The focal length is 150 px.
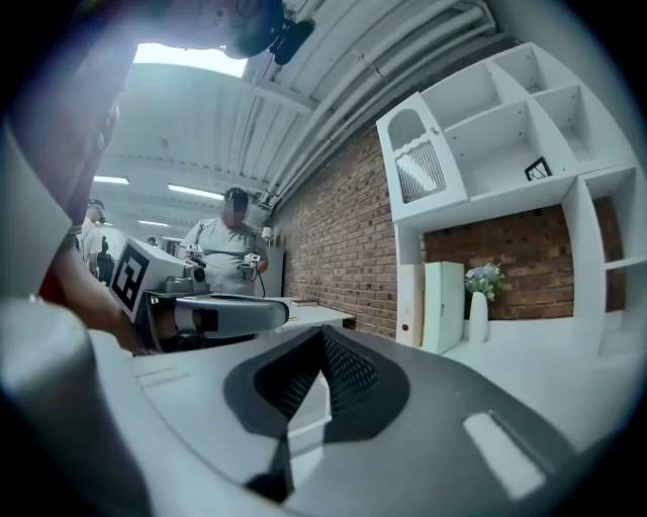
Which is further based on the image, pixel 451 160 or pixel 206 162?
pixel 206 162

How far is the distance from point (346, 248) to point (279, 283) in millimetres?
1554

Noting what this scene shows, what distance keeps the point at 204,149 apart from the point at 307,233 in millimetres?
2280

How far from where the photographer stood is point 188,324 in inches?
4.10

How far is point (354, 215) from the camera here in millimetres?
1291

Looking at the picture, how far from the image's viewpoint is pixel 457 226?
2.040 feet

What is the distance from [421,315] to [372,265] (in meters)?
0.591

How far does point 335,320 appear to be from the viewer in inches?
41.02

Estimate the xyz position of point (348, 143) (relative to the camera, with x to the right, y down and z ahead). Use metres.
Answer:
(0.278, -1.220, 1.458)

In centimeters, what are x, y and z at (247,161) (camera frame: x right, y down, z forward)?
(-132.6, -164.3, 227.8)

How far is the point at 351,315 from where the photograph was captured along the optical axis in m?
1.147

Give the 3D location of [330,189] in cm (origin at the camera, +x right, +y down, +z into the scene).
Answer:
(8.0, -74.4, 165.8)

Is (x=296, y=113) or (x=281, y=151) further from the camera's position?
(x=281, y=151)

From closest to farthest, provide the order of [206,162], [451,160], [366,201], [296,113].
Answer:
[451,160] < [366,201] < [296,113] < [206,162]

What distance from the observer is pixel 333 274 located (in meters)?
1.457

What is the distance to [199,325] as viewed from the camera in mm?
109

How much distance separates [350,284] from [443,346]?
867 mm

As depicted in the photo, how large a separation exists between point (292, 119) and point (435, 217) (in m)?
2.063

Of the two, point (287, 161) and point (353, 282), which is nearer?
point (353, 282)

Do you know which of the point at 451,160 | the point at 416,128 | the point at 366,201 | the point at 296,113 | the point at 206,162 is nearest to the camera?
the point at 451,160

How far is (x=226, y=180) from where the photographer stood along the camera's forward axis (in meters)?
2.519

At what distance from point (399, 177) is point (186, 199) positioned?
197.16 inches

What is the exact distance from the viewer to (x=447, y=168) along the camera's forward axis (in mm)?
420
